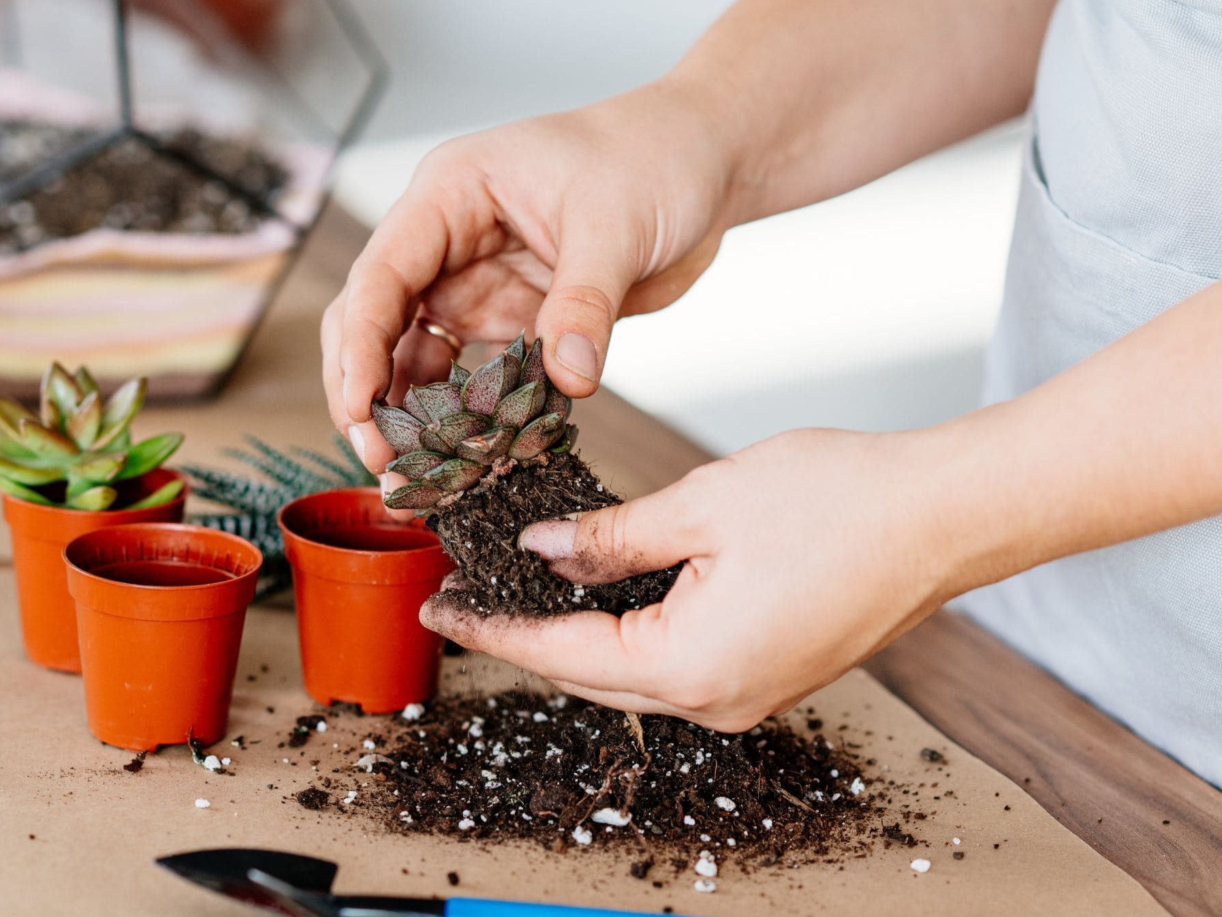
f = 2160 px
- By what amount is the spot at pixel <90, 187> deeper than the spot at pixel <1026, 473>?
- The gap is 0.336 m.
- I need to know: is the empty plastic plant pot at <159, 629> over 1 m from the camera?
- nope
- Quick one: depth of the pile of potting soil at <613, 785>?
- 0.608 m, roughly.
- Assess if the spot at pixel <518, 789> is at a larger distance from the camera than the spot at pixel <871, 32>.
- nope
